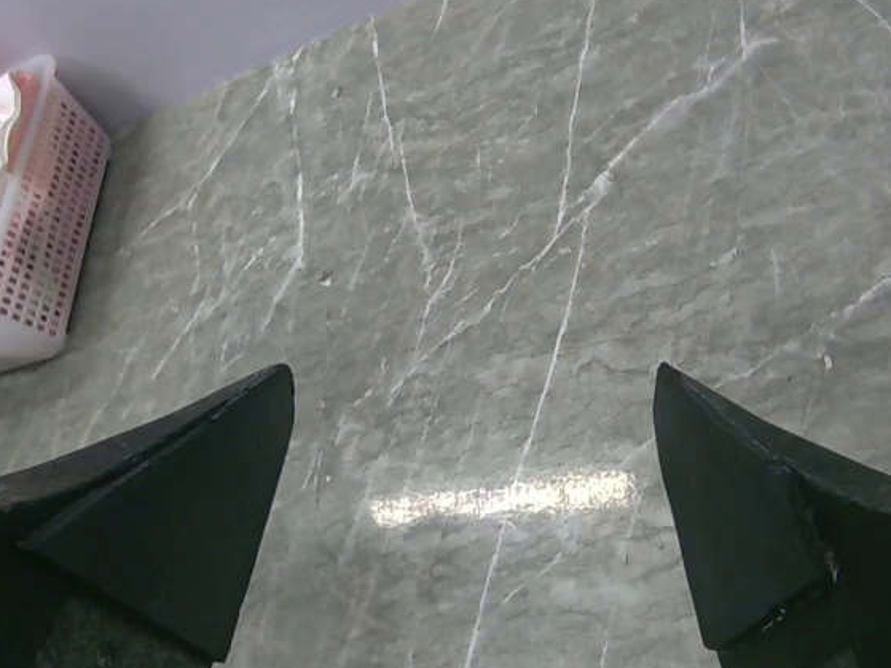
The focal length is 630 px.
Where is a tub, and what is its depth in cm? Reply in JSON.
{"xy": [34, 236], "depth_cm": 60.6}
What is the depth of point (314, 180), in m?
0.563
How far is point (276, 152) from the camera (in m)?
0.602
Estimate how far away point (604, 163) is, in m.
0.442
